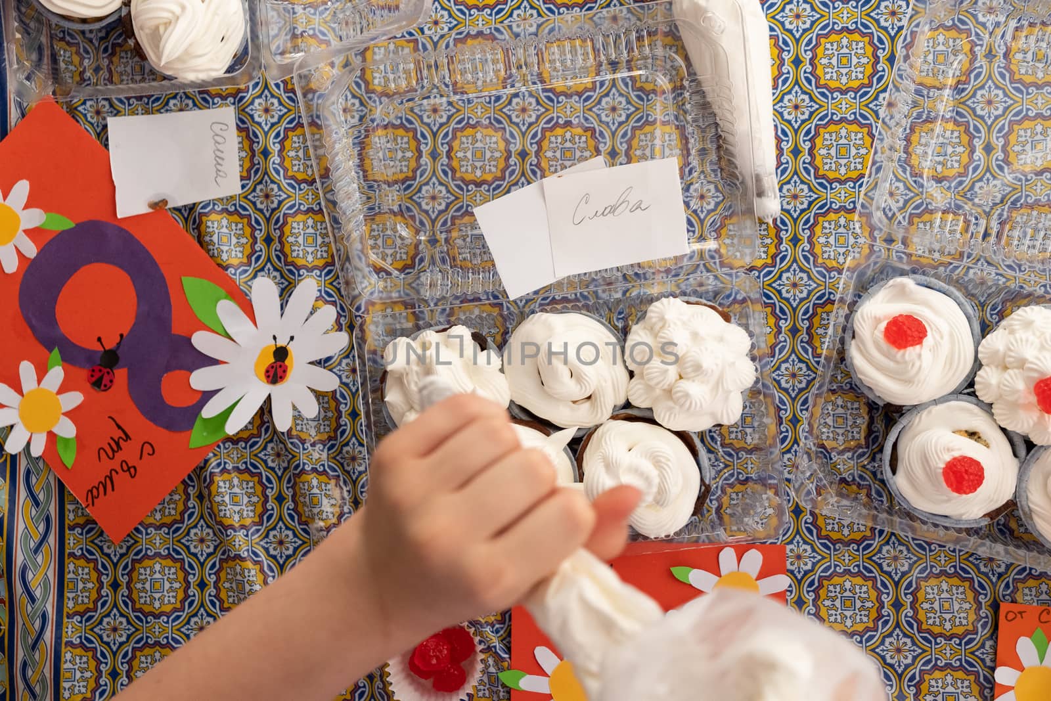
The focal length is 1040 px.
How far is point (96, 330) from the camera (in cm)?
58.2
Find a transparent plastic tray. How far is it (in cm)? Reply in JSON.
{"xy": [619, 306], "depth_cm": 54.7}
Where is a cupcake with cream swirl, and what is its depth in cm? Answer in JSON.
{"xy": [912, 341], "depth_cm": 51.0}
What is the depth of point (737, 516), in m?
0.553
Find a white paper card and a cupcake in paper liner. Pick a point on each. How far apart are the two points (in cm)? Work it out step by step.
White paper card: at (523, 234), depth ≈ 54.6 cm
Cupcake in paper liner: at (648, 470), depth ≈ 51.8 cm
Difference in the image plane ≈ 13.6 cm
Depth difference = 54.6 - 51.8 = 2.8 cm
Total distance = √(difference in the image plane² + depth difference²) = √(13.6² + 2.8²) = 13.9 cm
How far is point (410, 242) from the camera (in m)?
0.559
